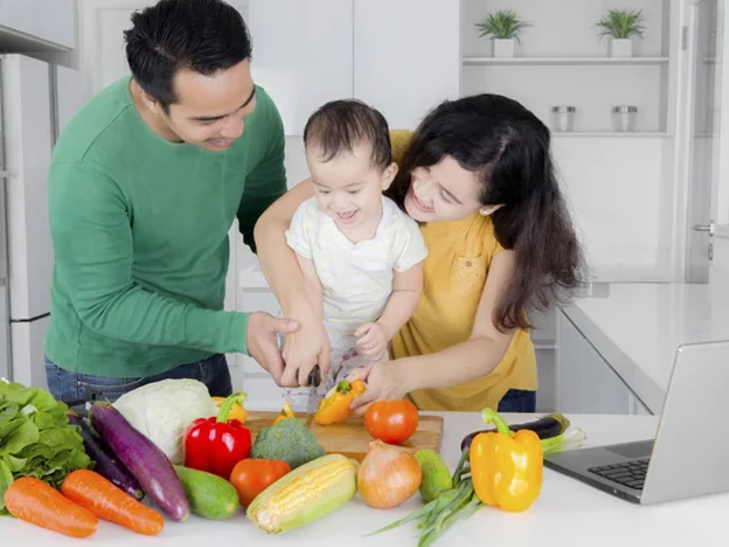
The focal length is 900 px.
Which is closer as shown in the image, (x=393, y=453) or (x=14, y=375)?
(x=393, y=453)

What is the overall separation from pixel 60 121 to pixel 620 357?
2702 mm

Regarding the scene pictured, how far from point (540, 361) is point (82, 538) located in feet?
12.8

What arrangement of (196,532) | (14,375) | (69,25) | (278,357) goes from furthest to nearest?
(69,25), (14,375), (278,357), (196,532)

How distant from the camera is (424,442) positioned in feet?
4.53

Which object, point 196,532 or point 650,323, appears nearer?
point 196,532

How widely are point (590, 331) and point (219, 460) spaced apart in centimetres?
181

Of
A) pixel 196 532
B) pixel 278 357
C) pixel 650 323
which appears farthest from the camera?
pixel 650 323

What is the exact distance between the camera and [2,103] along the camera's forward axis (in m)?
3.60

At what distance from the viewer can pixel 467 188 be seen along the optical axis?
164 cm

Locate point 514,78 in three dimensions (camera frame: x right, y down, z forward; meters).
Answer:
(0.79, -1.02, 4.69)

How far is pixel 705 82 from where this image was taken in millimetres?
4238

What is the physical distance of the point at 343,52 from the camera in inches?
161

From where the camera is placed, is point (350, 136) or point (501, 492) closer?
point (501, 492)

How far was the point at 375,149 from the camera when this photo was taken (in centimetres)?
166

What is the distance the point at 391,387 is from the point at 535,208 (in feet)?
1.54

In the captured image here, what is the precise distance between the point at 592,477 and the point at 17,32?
3.33 metres

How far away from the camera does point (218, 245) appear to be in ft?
6.53

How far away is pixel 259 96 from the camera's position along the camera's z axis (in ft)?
6.68

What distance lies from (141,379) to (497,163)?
0.89 metres

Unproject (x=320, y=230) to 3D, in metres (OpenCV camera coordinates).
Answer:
(-0.09, -0.09, 1.81)

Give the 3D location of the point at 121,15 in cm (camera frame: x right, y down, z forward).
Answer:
(-124, -131, 461)

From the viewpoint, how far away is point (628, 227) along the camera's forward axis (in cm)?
478
